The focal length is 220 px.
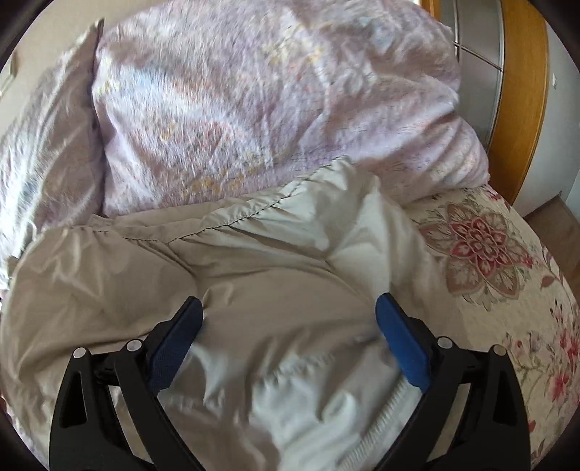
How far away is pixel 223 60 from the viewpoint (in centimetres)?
14.2

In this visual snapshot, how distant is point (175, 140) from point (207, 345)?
0.564 feet

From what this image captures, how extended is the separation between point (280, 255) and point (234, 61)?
16.8 cm

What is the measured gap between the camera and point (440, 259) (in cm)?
18.1

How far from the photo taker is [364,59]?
15.3 cm

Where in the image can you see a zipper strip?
[388, 409]

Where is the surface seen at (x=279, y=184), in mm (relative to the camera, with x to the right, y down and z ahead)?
(-8, -47, 202)

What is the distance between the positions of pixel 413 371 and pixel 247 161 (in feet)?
0.632

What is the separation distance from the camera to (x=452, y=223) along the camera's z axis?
0.212 m

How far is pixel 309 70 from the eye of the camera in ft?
0.491

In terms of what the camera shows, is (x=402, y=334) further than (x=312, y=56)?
No

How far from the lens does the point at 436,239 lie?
0.653ft

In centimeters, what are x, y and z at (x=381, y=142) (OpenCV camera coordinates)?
(9.0, -9.0, 18.9)

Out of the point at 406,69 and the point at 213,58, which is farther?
the point at 406,69

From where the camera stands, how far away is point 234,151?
18.2cm

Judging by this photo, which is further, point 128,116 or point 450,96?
point 450,96

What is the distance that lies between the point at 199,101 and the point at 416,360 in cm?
22.1

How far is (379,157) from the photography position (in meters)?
0.192
